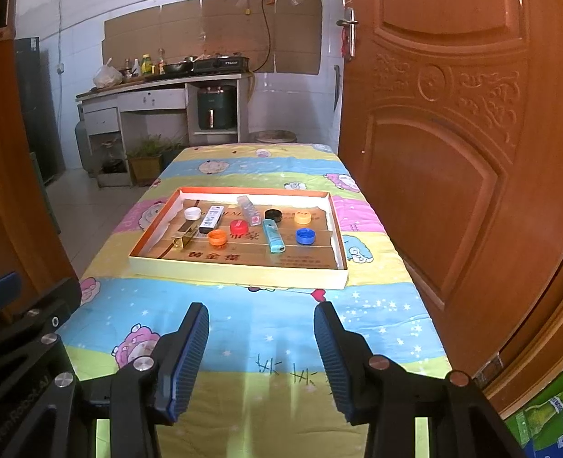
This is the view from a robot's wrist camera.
Q: Under 20cm from the camera, the open door at <471, 124>? Answer yes or no.
A: no
Q: Now determine: the teal lighter at <274, 236> or the point at <427, 201>, which is farther from the camera?
A: point at <427, 201>
Q: Kindly provide the distance between the open door at <471, 124> and the teal lighter at <274, 236>. Report lengths in centimeters. Roughly is fine. Number only.
A: 47
Q: Please determine whether the tray at <239, 274> is closer to the camera than the white box at <212, 218>. Answer yes or no.
A: yes
Q: For this image, determine the depth of the point at <102, 144>. Report lengths in centimeters. Roughly is fine. Number only.
A: 172
Q: Which is at less depth: the point at <142, 202> or the point at <172, 112>?
A: point at <142, 202>
Q: How far away does the point at <157, 130> sit from the point where this was shot? Report lengths in centimeters. Roughly is fine. Number only.
A: 188
